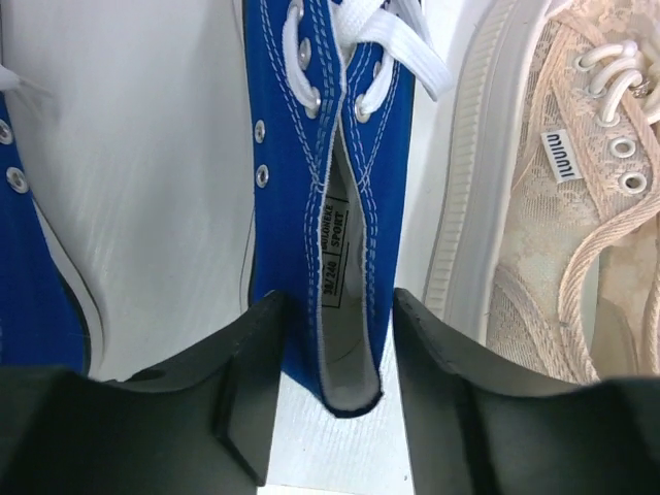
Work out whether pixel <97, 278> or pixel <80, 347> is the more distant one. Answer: pixel <97, 278>
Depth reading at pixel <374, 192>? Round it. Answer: 0.15 metres
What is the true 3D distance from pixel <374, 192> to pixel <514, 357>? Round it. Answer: 0.09 metres
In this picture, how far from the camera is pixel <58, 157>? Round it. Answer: 0.17 metres
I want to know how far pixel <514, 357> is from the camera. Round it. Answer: 0.16 metres
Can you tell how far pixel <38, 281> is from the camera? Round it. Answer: 0.13 metres
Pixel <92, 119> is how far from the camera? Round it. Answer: 0.17 metres
